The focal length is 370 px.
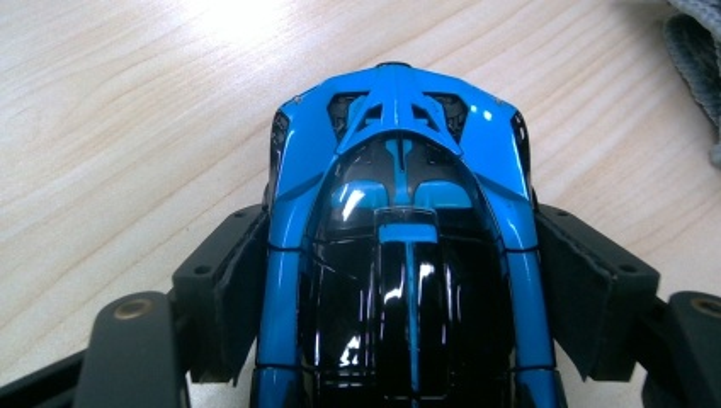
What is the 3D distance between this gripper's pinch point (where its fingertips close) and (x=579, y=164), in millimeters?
65

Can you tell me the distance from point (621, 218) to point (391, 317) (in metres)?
0.089

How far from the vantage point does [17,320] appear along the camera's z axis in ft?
0.332

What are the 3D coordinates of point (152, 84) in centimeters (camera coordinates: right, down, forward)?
(-7.5, -4.3, 13.2)

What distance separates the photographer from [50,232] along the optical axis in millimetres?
111

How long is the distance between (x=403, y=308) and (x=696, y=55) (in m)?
0.151

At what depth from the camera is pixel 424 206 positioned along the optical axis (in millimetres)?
78

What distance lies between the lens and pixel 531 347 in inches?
2.73

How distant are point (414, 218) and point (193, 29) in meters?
0.123

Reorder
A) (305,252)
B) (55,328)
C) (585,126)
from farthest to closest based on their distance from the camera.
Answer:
(585,126) → (55,328) → (305,252)

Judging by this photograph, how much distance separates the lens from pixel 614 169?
0.119 m

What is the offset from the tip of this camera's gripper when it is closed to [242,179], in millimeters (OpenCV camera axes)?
(-47, -15, 4)

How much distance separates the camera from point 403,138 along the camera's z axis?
8.5cm

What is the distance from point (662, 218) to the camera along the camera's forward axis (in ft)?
0.370

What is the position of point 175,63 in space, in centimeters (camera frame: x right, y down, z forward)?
(-6.8, -5.2, 13.5)

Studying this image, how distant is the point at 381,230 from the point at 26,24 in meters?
0.167

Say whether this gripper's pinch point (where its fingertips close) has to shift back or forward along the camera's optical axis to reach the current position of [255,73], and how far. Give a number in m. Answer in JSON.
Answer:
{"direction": "forward", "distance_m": 0.020}

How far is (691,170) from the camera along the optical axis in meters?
0.119

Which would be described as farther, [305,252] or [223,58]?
[223,58]

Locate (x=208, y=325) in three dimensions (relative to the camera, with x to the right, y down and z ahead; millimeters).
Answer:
(-26, 21, 62)

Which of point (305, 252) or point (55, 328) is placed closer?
point (305, 252)

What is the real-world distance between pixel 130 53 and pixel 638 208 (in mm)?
183

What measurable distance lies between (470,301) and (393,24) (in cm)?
11.4

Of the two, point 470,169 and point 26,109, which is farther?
point 26,109

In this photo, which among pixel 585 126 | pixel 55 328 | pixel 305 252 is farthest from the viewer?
pixel 585 126

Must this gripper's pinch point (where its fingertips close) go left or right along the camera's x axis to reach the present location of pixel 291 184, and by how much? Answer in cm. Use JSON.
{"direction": "left", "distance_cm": 2.5}

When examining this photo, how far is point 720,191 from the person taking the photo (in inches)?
4.58
